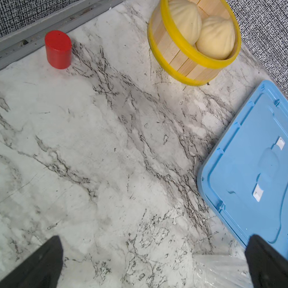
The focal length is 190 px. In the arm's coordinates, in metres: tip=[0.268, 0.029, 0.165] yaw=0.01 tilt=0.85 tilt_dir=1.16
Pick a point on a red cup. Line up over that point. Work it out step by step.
Red cup: at (58, 49)
Where the gripper would land: (96, 219)
Error right in the image ~ -0.067 m
Error up in the image ~ 0.186 m
Image right, in the arm's axes = (cos(yaw), sin(yaw)) = (cos(0.01), sin(0.01)) = (1.000, 0.010)
Image up, in the arm's axes = (-sin(yaw), cos(yaw)) = (-0.010, 1.000)
Move = error right * image right + error up * image up = -0.067 * (1.000, 0.010) + 0.186 * (-0.010, 1.000) = (-0.069, 0.185) m
New position = tip + move = (0.268, 0.029) + (-0.069, 0.185) = (0.199, 0.214) m
Distance to move = sqrt((-0.069)**2 + 0.185**2) = 0.197 m
Lined up before moving (within 0.02 m)? 0.197 >= 0.02, so no
